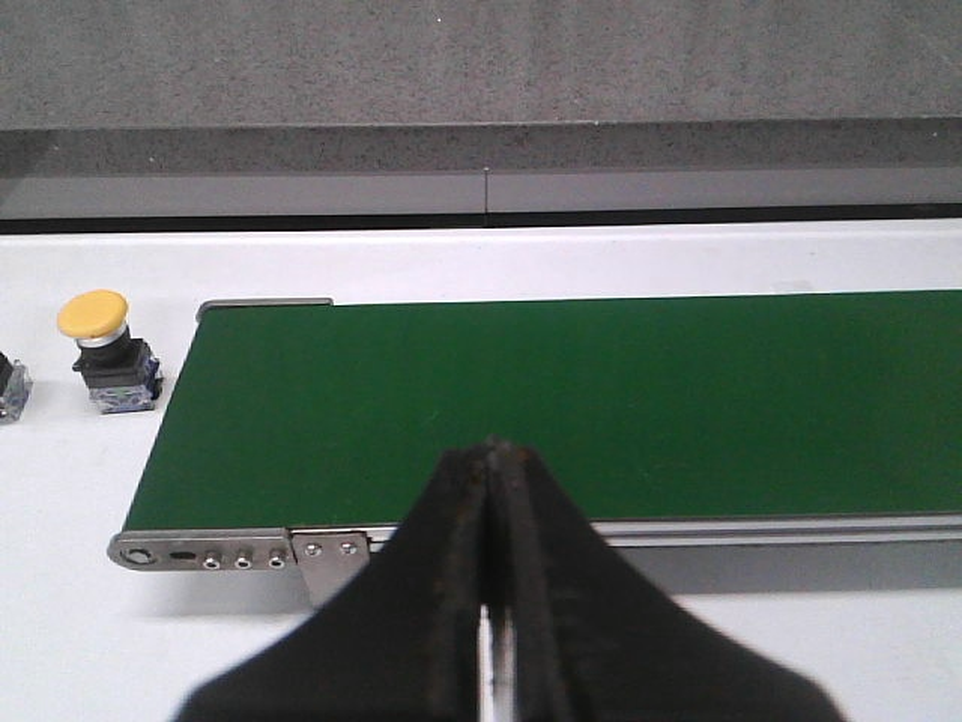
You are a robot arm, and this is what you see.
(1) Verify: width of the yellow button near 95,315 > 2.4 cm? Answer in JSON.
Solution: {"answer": true}
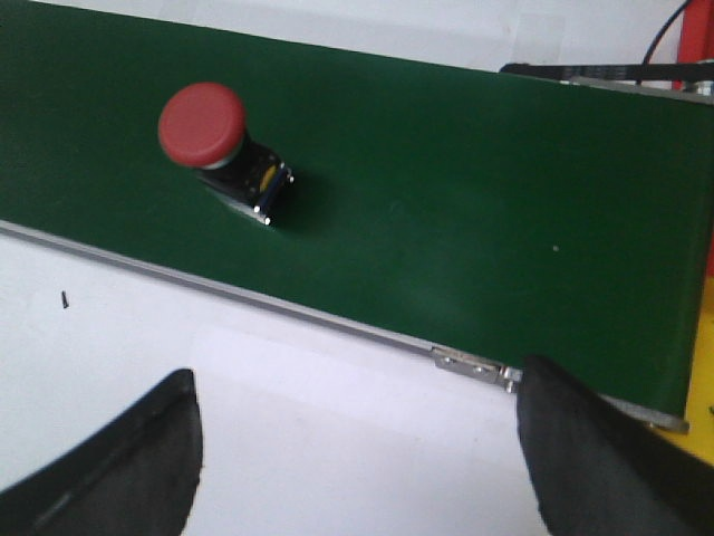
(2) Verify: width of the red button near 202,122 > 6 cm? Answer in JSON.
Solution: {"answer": false}
